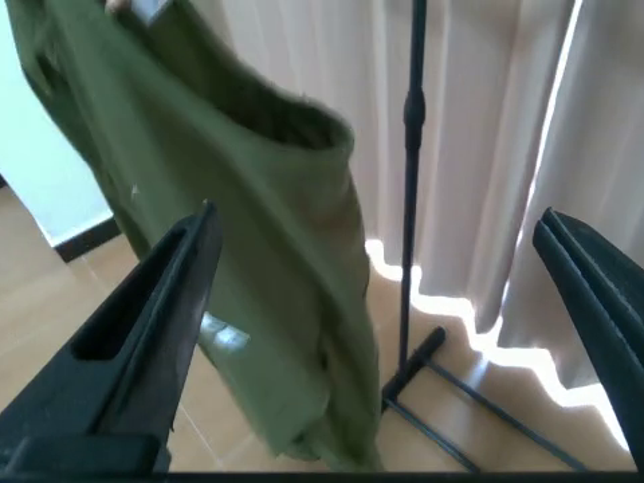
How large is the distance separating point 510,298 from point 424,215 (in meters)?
0.30

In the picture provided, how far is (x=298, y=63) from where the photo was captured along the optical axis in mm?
1101

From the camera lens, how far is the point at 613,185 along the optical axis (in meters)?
0.72

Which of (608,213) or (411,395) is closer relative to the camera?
(608,213)

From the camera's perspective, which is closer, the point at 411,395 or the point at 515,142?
the point at 515,142

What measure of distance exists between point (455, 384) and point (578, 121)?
73.0 centimetres

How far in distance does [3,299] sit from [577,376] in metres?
1.92

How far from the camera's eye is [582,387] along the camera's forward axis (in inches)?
40.87

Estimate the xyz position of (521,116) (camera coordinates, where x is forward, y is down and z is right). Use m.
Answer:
(0.761, -0.227, 0.360)

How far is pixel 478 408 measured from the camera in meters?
1.08

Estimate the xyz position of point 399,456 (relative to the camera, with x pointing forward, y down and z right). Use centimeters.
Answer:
(103.5, 52.0, 18.7)

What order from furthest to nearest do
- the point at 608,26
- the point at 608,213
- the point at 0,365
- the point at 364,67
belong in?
1. the point at 0,365
2. the point at 364,67
3. the point at 608,213
4. the point at 608,26

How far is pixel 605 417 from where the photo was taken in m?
1.00

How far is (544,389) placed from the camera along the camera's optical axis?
107.1 centimetres

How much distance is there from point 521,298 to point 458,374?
0.886 feet

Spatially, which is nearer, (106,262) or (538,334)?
(538,334)

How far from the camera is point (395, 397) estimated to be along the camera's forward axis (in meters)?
1.14

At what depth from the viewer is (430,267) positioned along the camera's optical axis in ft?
4.12

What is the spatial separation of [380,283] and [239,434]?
604mm

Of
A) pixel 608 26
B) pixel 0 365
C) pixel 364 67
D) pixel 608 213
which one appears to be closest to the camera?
pixel 608 26

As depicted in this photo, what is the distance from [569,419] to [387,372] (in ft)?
1.53

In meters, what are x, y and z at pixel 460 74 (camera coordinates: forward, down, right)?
(0.787, -0.309, 0.257)

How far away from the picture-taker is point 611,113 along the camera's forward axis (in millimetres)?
646
